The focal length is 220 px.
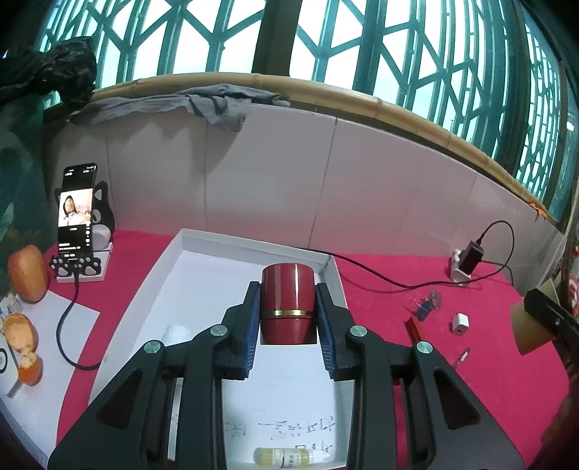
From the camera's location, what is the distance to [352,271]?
0.39 meters

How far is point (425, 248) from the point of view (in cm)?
46.8

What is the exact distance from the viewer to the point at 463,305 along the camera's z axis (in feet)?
1.11

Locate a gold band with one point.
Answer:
(289, 313)

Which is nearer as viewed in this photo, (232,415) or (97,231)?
(232,415)

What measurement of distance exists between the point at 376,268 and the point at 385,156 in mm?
215

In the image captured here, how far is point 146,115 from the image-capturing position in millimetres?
263

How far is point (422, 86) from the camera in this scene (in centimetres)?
46.5

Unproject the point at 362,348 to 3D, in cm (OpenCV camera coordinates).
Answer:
(2.7, 4.0, 6.9)

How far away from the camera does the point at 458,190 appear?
39.5 cm

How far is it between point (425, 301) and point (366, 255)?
171mm

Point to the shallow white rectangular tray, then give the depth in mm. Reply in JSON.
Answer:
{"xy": [174, 253], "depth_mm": 312}

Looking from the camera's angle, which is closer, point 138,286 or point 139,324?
point 139,324

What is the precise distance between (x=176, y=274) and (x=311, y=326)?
271mm

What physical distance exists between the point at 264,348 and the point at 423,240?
16.91 inches

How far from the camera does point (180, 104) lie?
25.9 cm

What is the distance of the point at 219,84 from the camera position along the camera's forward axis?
276 millimetres

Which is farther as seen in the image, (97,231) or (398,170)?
(398,170)

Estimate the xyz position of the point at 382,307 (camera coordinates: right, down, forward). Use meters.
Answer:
(0.155, 0.114, 0.323)
